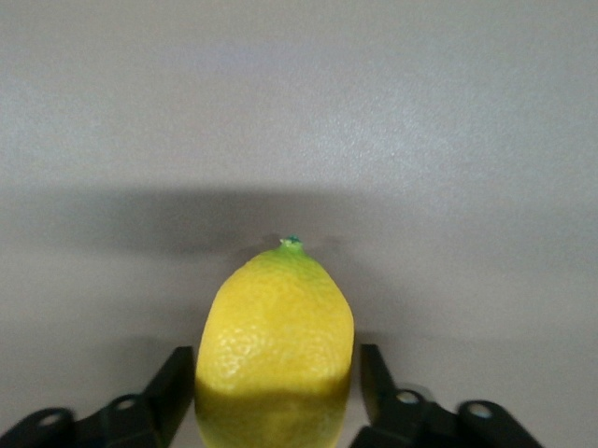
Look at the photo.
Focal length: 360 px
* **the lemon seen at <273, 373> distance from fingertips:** 54 millimeters.
